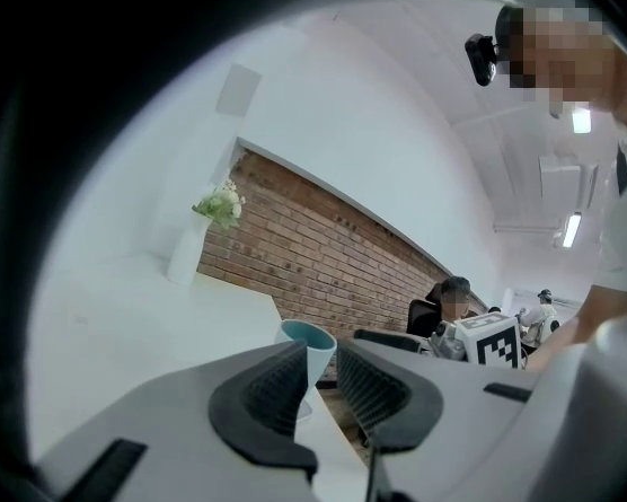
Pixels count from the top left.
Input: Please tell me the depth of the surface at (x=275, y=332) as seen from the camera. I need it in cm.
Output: 43.3 cm
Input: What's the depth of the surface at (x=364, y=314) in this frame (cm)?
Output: 121.4 cm
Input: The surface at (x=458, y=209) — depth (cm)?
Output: 144.1 cm
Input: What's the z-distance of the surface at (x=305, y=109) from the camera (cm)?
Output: 77.0 cm
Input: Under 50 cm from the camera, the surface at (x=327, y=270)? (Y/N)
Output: N
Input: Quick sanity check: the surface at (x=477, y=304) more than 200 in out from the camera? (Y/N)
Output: N
